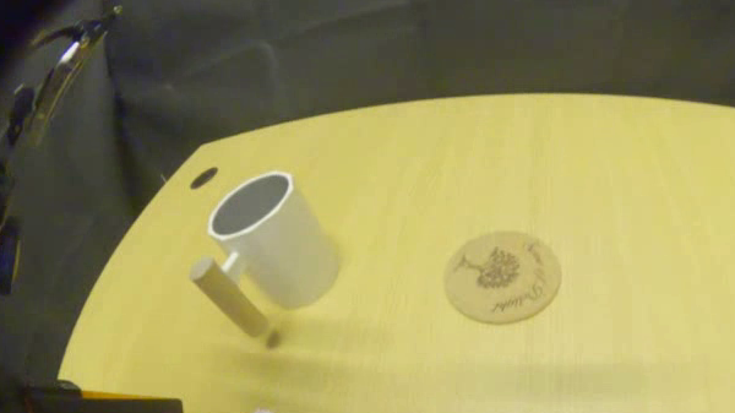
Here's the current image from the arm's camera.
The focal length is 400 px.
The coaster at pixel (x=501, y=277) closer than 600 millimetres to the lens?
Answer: yes
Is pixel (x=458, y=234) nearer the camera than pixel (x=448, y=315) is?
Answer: no
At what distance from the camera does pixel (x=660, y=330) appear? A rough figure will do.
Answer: 207 millimetres
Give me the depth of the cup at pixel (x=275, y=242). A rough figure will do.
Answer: 294 millimetres
